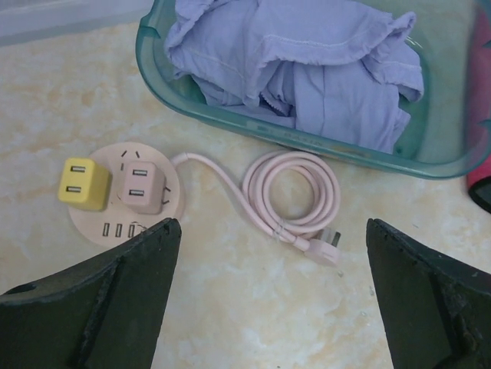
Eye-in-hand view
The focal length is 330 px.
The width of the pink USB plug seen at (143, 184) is 1.4 inches.
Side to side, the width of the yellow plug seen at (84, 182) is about 1.7 inches.
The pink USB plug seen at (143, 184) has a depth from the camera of 11.2 inches.
